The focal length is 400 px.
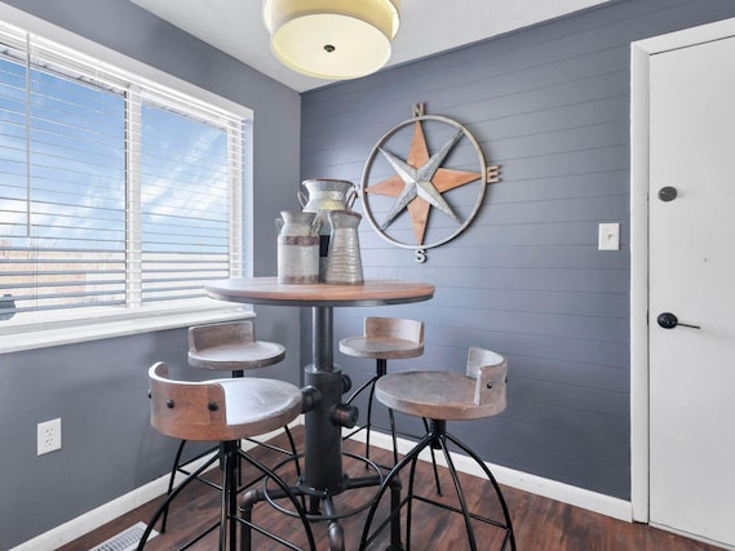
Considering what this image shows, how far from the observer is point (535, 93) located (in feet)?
6.85

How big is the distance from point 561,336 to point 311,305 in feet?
4.73

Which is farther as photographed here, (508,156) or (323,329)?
(508,156)

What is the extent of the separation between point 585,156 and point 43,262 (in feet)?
8.07

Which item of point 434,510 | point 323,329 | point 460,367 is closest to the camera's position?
point 323,329

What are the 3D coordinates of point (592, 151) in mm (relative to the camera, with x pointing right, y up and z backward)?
(1065, 588, -1955)

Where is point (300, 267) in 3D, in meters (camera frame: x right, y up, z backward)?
(-0.24, 0.03, -1.42)

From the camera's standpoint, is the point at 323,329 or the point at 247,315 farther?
the point at 247,315

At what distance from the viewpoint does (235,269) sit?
2.58 m

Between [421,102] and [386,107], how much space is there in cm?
25

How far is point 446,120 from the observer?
2314mm

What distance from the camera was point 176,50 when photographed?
2.10m

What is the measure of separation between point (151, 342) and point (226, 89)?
152 centimetres

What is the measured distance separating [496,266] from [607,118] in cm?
85

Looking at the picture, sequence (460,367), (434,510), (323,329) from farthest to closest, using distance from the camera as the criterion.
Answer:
(460,367)
(434,510)
(323,329)

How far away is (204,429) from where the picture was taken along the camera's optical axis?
3.64ft

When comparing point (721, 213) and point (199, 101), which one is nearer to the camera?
point (721, 213)

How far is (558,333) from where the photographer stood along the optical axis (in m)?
2.04

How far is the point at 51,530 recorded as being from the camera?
1.58 m

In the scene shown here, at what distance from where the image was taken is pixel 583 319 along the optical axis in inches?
78.4

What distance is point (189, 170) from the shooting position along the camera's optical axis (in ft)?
7.53

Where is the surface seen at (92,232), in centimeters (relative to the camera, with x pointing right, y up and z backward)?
(-127, 20, -183)

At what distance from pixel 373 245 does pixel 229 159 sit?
1.07m
